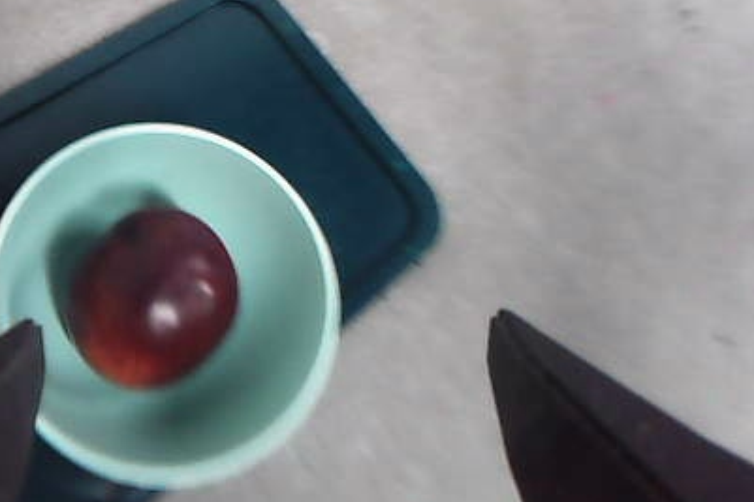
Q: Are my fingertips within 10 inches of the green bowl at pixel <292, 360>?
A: yes
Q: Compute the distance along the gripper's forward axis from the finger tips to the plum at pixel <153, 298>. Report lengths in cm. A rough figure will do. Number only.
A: 15
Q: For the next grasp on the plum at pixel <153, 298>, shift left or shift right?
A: left
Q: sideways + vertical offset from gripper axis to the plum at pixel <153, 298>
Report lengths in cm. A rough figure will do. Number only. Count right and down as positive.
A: -4, 9
